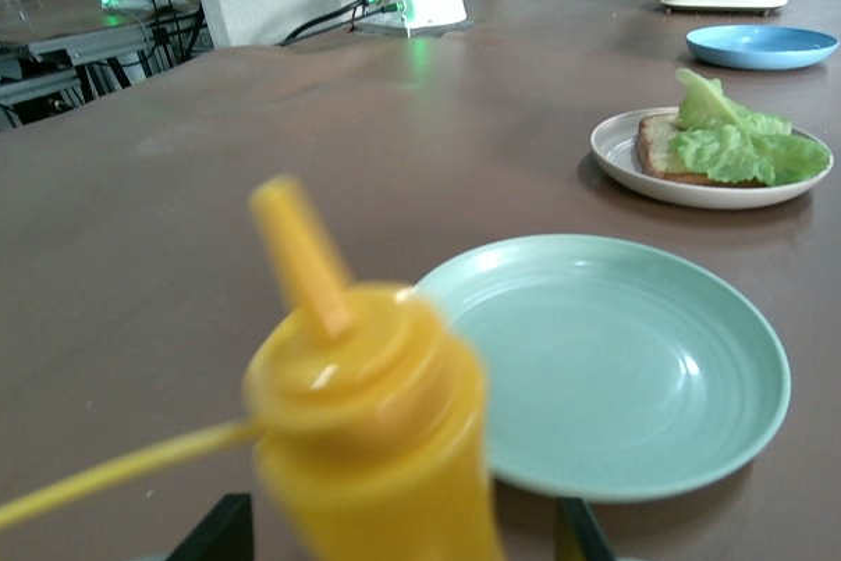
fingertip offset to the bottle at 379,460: 0.1 cm left, 4.2 cm up, 6.4 cm back
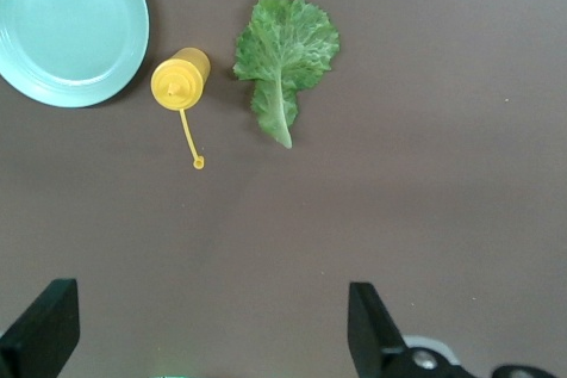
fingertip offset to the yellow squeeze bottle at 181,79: 4.6 cm left, 7.1 cm up, 25.7 cm forward
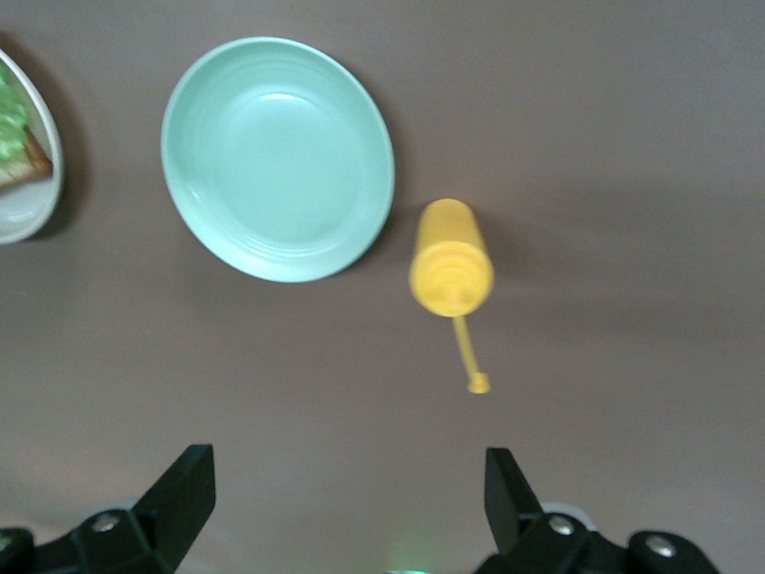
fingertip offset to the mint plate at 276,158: 8.1 cm left, 14.5 cm up, 25.6 cm forward
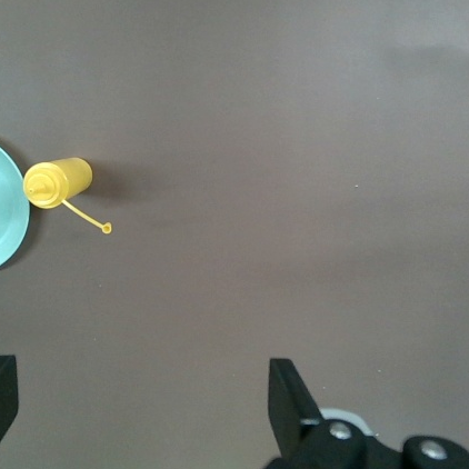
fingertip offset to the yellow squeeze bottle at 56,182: 10.7 cm left, 5.6 cm up, 28.0 cm forward
